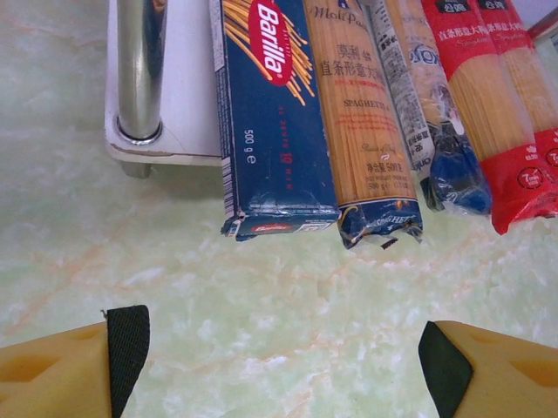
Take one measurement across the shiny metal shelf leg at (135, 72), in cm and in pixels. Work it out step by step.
Physical size ≈ 2.1 cm
Endpoints: (118, 72), (161, 72)
Size in pixels = 161 - 118 = 43 px
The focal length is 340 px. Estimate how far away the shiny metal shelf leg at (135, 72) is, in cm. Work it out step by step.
Depth = focal length · physical size / size in pixels = 340 · 2.1 / 43 = 16.6 cm
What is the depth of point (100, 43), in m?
0.305
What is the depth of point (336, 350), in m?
0.299
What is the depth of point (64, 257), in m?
0.241
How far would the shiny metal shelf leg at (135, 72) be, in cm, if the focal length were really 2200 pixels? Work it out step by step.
Depth = focal length · physical size / size in pixels = 2200 · 2.1 / 43 = 107.4 cm
